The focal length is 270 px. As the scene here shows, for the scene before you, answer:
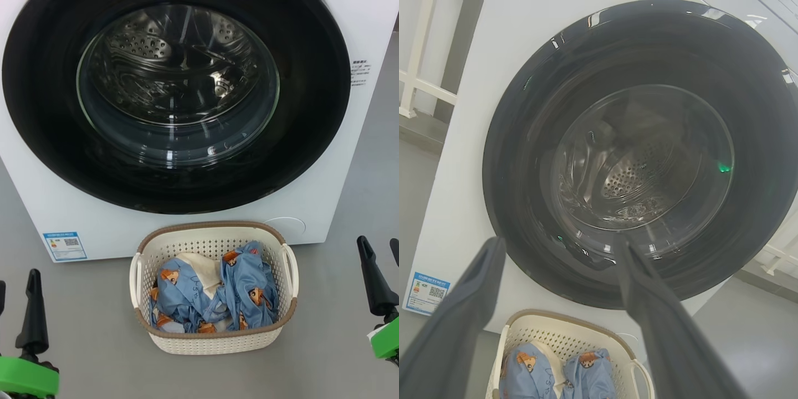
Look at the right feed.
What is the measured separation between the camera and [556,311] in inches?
22.00

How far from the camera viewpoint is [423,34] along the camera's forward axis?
0.995 m

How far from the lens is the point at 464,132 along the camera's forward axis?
371 millimetres

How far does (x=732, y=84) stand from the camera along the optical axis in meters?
0.379

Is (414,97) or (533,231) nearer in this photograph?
(533,231)

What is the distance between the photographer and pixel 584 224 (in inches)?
20.15

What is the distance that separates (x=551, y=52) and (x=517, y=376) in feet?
1.683

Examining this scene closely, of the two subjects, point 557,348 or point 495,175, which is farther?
point 557,348

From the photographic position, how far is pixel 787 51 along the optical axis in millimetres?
402

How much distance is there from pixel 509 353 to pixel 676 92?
540 mm

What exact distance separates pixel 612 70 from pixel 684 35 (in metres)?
0.091

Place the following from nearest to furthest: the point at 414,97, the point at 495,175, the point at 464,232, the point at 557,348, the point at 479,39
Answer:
the point at 479,39
the point at 495,175
the point at 464,232
the point at 557,348
the point at 414,97

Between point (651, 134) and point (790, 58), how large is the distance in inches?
8.21

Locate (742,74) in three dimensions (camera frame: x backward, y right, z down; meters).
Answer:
(-0.370, 0.180, -0.157)

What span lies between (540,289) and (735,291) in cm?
132.8

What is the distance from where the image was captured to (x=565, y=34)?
32.5 cm

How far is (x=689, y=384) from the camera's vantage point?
0.057m

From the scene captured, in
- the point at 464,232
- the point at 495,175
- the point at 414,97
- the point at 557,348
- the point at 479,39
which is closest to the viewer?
the point at 479,39

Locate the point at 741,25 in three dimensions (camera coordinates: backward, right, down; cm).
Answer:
(-34.4, 16.7, -20.5)

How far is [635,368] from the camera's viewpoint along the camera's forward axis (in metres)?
0.562

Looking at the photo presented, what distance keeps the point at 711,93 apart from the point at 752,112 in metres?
0.063

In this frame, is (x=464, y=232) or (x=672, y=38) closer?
(x=672, y=38)

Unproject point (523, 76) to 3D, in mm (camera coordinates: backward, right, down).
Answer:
(-333, -91, -150)
